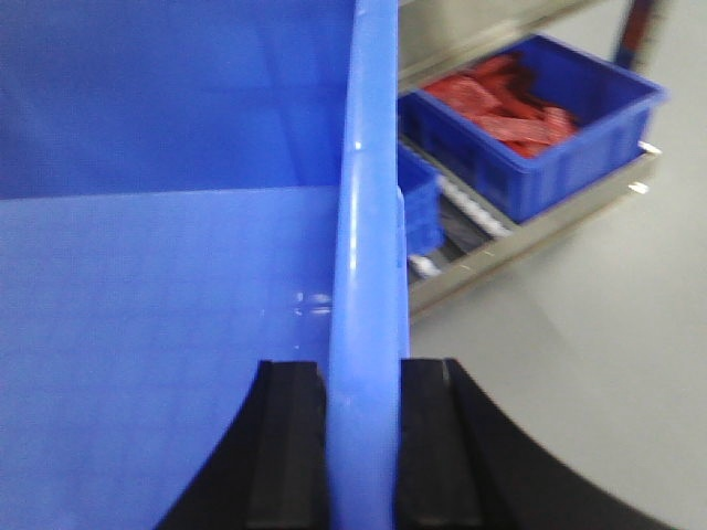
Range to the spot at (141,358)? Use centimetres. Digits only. 30.6
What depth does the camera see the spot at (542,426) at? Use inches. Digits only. 46.2
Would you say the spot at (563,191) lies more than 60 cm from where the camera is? Yes.
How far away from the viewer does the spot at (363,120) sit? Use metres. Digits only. 0.191
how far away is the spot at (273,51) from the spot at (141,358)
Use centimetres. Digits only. 18.2
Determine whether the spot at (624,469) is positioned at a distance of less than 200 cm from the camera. Yes.
